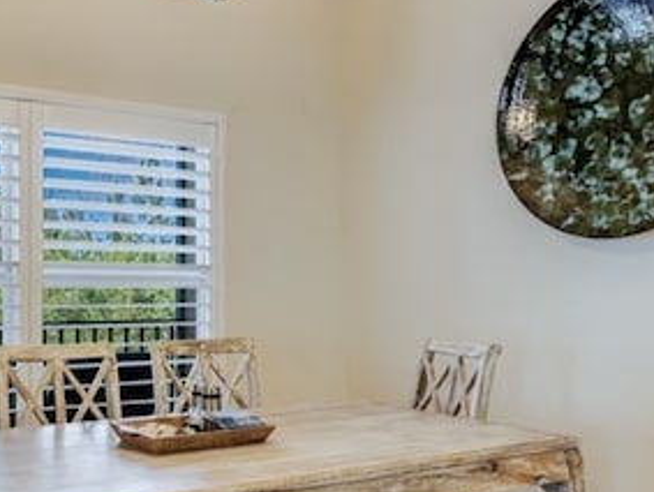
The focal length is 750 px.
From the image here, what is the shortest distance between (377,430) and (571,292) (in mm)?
1258

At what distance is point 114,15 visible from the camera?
134 inches

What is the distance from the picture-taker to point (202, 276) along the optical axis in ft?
11.9

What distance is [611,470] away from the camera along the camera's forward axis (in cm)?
304

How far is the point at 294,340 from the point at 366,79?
142 cm

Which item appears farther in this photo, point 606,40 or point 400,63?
point 400,63

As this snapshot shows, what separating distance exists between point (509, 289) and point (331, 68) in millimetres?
1605

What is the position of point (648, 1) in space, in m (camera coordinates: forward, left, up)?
(2.99, -1.07, 0.83)

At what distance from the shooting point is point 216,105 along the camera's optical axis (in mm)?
3731

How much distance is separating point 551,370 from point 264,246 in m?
1.46

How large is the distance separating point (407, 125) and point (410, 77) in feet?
0.77

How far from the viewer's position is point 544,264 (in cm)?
331

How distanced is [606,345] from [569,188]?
0.61 m

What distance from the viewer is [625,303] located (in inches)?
120

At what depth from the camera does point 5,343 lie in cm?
296

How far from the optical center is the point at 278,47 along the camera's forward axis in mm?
4014

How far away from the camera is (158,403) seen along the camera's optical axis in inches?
107

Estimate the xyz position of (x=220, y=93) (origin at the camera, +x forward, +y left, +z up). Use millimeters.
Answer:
(3753, 542, 742)

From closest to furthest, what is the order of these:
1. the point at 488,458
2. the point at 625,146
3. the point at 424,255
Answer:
1. the point at 488,458
2. the point at 625,146
3. the point at 424,255

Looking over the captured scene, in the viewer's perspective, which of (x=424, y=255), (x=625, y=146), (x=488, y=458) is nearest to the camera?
(x=488, y=458)

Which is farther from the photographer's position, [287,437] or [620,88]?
[620,88]

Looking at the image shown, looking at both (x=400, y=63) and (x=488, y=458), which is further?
(x=400, y=63)

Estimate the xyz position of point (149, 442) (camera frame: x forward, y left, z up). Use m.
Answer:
(1.86, 0.46, -0.51)
